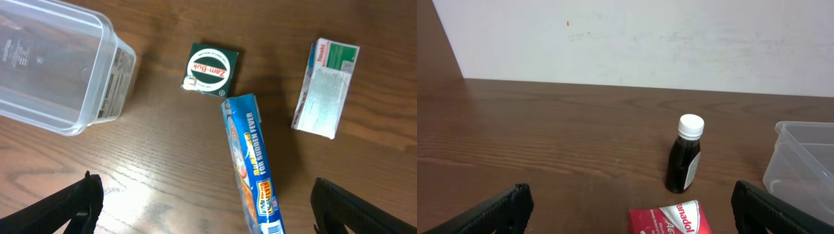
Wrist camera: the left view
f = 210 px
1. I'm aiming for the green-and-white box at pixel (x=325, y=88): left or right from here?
Right.
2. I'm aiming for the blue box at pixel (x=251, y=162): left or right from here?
Right.
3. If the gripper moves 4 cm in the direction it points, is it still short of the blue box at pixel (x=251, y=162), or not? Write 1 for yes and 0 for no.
1
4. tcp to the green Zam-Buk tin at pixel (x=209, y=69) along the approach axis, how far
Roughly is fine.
0.21 m.
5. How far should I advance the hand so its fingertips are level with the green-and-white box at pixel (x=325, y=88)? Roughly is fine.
0.18 m.
